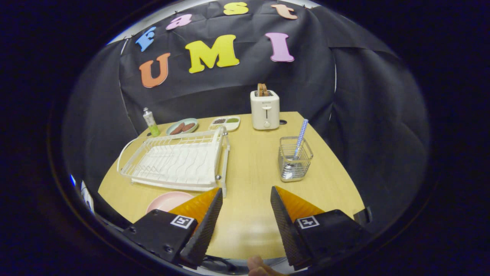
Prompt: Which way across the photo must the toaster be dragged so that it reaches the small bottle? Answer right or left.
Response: left

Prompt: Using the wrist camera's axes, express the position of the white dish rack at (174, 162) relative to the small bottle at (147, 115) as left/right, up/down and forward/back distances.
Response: right: 12.0 in / down: 10.3 in / back: 4.5 in

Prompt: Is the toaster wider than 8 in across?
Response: no

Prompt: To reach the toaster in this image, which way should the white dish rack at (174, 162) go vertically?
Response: up

